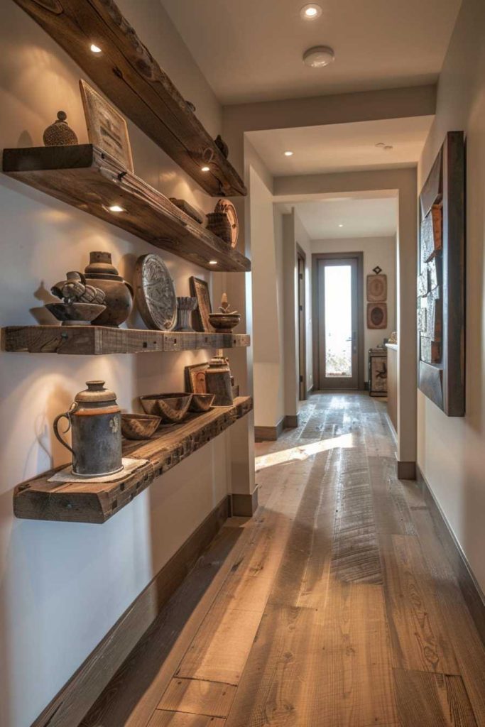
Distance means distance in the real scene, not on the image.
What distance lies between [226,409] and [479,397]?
3.57 ft

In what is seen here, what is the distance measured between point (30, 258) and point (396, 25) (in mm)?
2124

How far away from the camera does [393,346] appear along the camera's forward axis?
17.3 feet

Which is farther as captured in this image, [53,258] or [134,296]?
[134,296]

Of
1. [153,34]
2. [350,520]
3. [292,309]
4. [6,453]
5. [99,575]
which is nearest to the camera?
[6,453]

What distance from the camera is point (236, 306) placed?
3.18 meters

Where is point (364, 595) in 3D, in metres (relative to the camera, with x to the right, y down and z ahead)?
(0.54, 1.02, 2.29)

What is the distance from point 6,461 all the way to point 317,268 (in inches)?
337

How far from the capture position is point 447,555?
8.66 feet

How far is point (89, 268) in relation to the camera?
59.2 inches

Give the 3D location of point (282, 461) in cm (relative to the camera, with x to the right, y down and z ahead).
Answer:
(36, 88, 468)

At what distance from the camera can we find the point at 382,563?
2604 millimetres

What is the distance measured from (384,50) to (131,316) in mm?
1963

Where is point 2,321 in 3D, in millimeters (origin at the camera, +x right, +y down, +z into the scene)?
(-568, -98, 1233)

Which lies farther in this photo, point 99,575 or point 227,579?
point 227,579

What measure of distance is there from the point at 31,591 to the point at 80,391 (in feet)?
1.81

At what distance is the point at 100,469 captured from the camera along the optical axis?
1376 mm

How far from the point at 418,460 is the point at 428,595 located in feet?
5.76

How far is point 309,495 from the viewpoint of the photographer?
3.72 meters

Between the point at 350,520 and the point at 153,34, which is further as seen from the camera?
the point at 350,520

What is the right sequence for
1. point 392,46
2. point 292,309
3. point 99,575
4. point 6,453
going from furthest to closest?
point 292,309 → point 392,46 → point 99,575 → point 6,453

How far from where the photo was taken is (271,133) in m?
3.32

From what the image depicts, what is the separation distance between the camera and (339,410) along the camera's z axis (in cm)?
736
